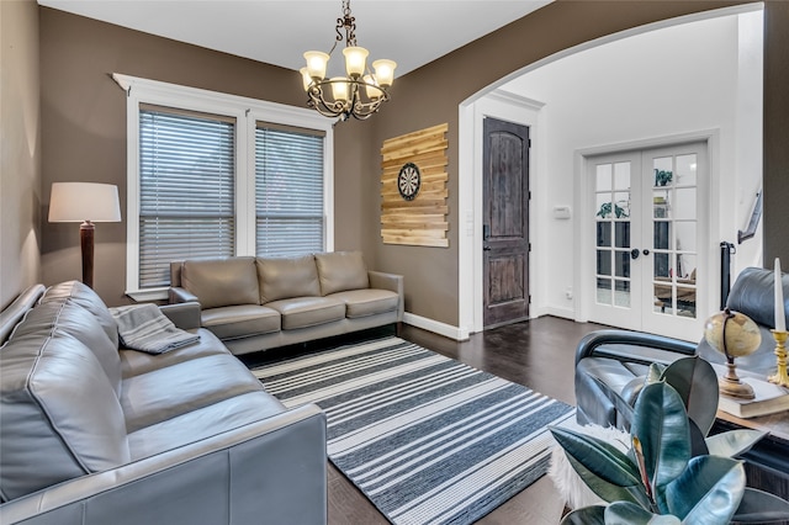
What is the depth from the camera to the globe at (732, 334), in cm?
127.3
